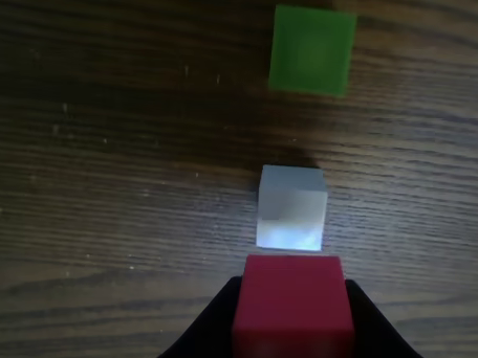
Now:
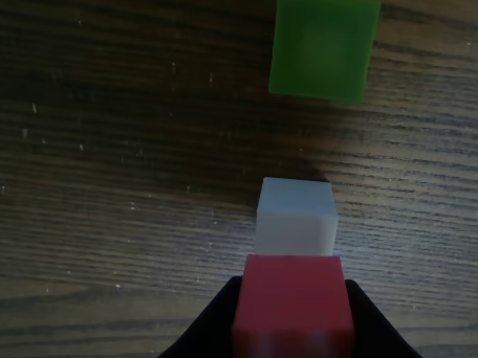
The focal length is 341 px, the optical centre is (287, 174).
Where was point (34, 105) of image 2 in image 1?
[65, 104]
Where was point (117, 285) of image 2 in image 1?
[131, 267]
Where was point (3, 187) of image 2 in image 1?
[33, 178]
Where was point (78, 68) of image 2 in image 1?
[104, 72]
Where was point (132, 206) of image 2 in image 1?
[147, 193]
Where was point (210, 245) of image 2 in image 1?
[215, 228]
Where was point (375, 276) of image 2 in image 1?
[363, 254]
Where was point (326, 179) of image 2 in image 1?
[317, 166]
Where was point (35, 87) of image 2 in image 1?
[66, 88]
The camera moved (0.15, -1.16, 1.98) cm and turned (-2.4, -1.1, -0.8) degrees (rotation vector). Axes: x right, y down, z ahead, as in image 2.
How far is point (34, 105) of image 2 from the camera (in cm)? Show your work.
Match in image 1: (65, 104)
Lens distortion: small
Corrected for the turn = (65, 104) rotated by (2.4, 1.1, 0.8) degrees = (73, 87)
Disparity in x = 73 - 34 = 39 px
Pixels from centre = 73 - 287 = -214 px
Depth = (focal length · move right - pixels from centre · move ahead) / disparity = (341 · 0.15 - (-214) · 1.98) / 39 = (51.15 - (-423.72)) / 39 = 474.87 / 39 = 12.2 cm
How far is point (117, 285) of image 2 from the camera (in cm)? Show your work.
Match in image 1: (131, 267)
Lens distortion: small
Corrected for the turn = (131, 267) rotated by (2.4, 1.1, 0.8) degrees = (139, 249)
Disparity in y = 249 - 285 = -36 px
Pixels from centre = 249 - 174 = 75 px
Depth = (focal length · move down - pixels from centre · move ahead) / disparity = (341 · (-1.16) - 75 · 1.98) / (-36) = (-395.56 - 148.5) / (-36) = -544.06 / (-36) = 15.1 cm
